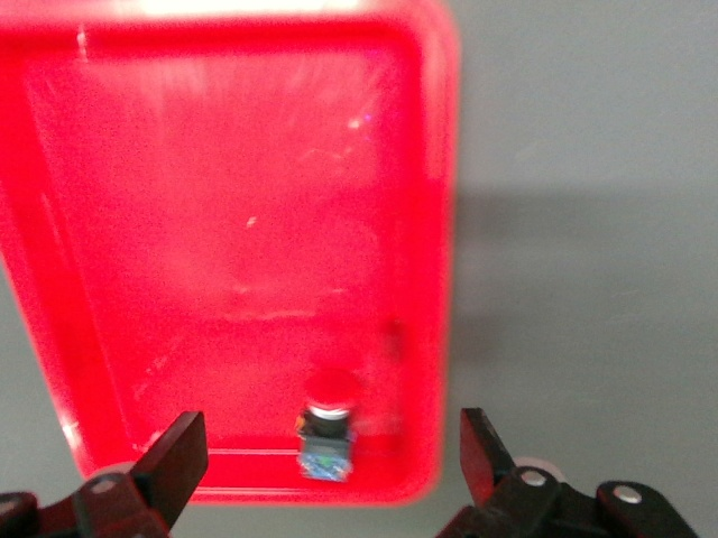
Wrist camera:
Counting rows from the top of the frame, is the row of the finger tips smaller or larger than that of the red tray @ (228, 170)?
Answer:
larger
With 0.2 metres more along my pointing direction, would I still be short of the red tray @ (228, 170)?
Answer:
no
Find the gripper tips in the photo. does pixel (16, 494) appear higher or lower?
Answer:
lower
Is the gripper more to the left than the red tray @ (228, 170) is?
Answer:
no
